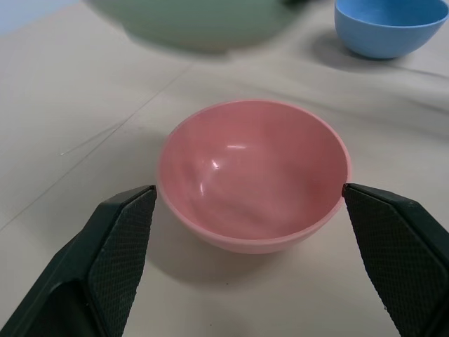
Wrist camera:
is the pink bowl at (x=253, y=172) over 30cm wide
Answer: no
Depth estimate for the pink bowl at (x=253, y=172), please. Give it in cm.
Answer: about 24.1cm
